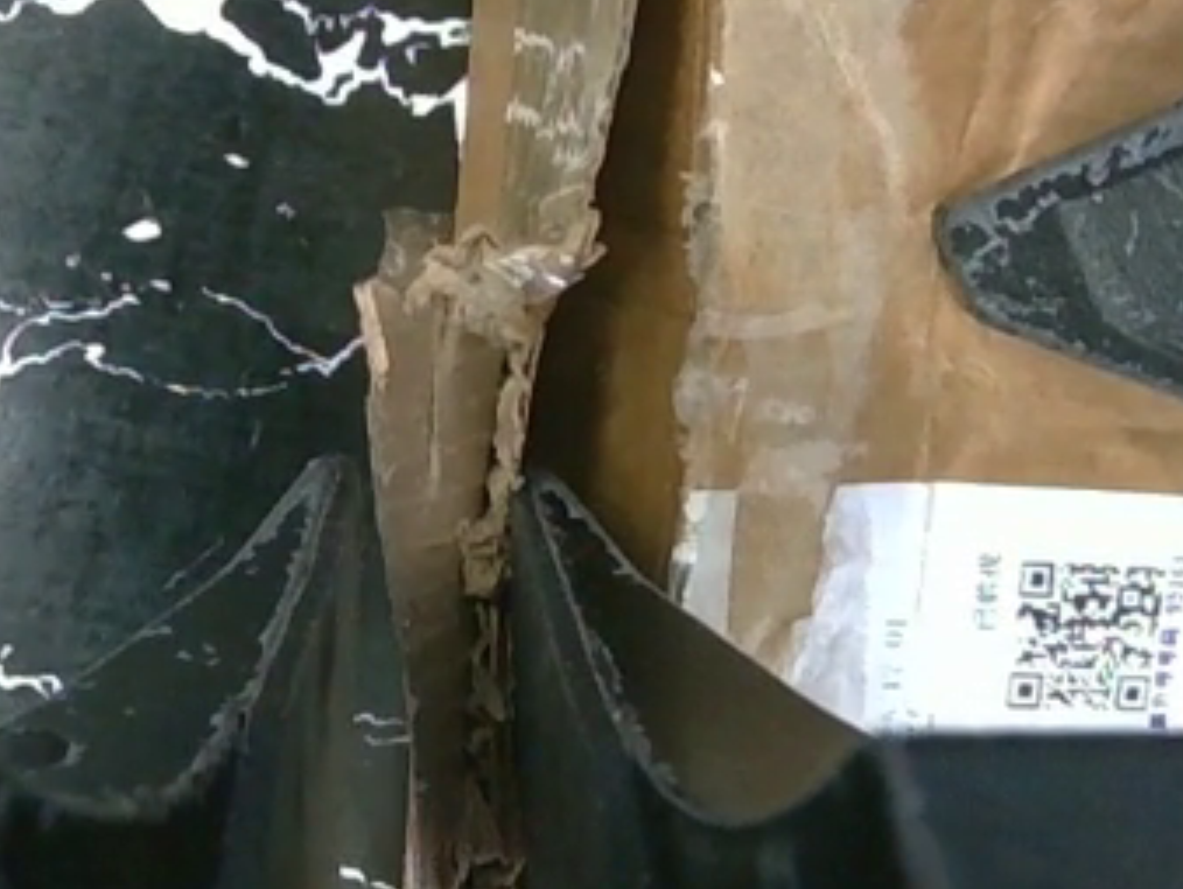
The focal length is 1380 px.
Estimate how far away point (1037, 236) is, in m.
0.128
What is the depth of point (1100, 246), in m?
0.125
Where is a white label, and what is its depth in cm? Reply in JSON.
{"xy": [978, 607], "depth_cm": 13.9}
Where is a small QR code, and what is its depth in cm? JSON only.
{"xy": [1086, 617], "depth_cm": 14.1}
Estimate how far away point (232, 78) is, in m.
0.181
